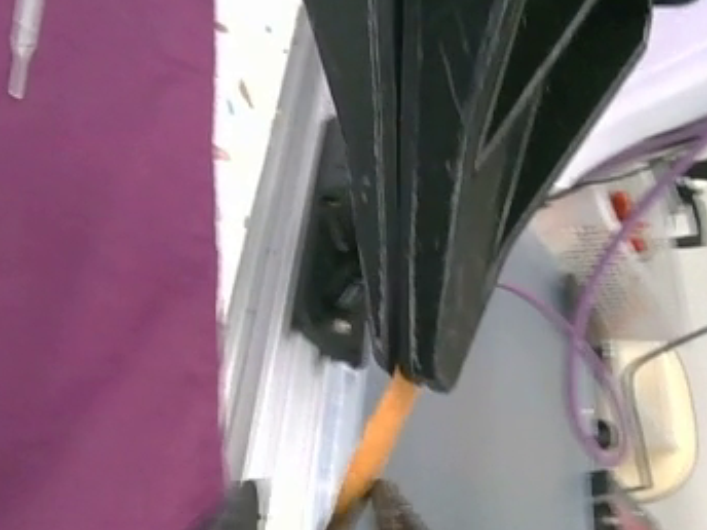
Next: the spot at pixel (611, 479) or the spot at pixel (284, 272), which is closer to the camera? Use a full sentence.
When the spot at pixel (611, 479) and the spot at pixel (284, 272) are compared by distance to the camera, the closer is the spot at pixel (284, 272).
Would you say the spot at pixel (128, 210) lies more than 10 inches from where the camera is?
yes
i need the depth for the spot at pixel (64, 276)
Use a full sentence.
The distance between the camera and the spot at pixel (64, 276) comes out to 14.2 inches.
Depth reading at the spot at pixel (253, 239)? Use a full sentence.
The spot at pixel (253, 239) appears at a camera distance of 19.6 inches.
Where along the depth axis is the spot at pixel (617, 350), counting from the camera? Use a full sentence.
The picture puts the spot at pixel (617, 350) at a depth of 45.6 inches.
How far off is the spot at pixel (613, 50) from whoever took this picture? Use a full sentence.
Along the camera's viewing axis, the spot at pixel (613, 50) is 5.8 inches out.
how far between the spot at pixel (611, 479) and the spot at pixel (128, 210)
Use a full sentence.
The distance separating the spot at pixel (611, 479) and the spot at pixel (128, 210) is roughly 27.4 inches.
